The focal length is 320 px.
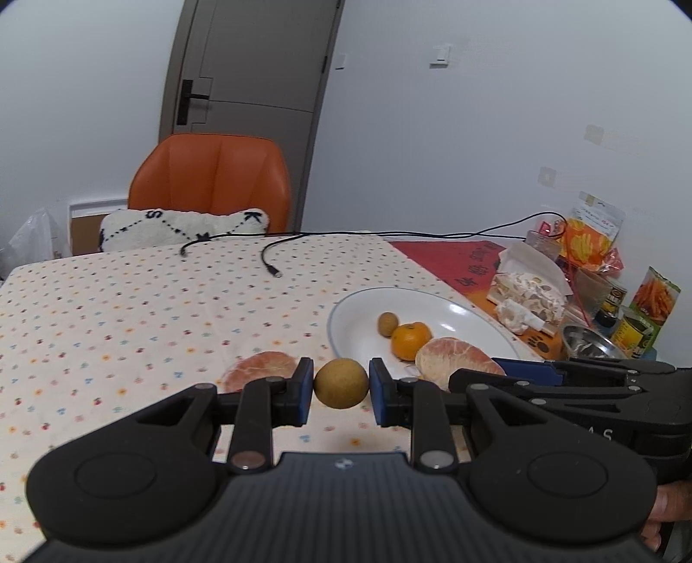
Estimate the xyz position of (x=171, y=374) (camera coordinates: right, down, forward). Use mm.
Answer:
(-154, 76, 251)

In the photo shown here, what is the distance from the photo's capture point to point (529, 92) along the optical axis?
0.737m

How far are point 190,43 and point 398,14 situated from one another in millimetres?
1004

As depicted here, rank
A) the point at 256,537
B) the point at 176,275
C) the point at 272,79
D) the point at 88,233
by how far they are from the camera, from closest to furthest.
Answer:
the point at 256,537 → the point at 176,275 → the point at 88,233 → the point at 272,79

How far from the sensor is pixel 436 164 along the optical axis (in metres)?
1.103

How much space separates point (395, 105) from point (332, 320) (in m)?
1.240

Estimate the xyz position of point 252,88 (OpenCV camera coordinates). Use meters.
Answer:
(-0.483, -1.058, 1.408)

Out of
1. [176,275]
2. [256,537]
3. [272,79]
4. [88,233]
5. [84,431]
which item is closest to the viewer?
[256,537]

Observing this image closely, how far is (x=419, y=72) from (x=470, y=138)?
403 millimetres

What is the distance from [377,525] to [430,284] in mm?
502

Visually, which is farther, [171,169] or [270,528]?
[171,169]

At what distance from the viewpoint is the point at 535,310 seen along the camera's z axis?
1.508 ft

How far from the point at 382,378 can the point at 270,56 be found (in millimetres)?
1821

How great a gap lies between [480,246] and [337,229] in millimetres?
945

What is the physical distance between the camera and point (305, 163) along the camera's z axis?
181.3 cm

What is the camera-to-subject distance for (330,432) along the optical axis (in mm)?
238

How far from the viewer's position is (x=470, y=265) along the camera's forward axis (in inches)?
26.58

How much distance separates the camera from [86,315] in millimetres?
279

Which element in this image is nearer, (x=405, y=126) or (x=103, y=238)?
(x=103, y=238)

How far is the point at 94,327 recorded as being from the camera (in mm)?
269

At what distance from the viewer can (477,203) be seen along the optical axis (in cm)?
98.8

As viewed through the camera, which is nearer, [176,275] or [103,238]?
[176,275]

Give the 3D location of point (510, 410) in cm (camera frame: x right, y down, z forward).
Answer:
(4.9, 3.6, 8.2)
